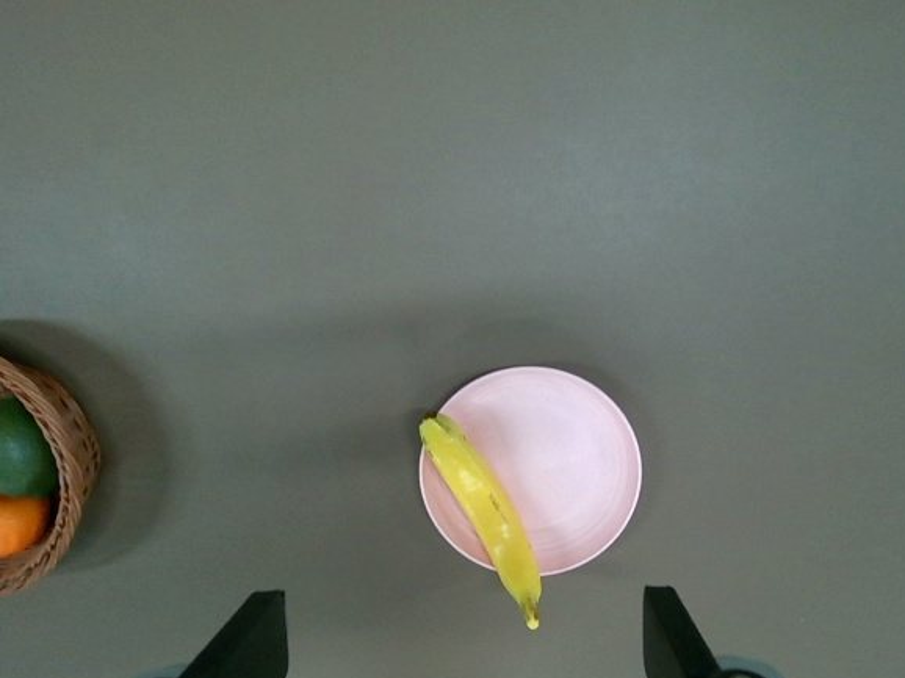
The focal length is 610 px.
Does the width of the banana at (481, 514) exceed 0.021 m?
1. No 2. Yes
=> 2.
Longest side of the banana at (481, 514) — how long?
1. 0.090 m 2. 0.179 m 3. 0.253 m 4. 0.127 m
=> 2.
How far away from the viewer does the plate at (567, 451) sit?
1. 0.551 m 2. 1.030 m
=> 1.
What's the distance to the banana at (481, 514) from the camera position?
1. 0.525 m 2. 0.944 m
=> 1.
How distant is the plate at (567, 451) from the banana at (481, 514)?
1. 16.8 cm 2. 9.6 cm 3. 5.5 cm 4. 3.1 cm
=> 2.
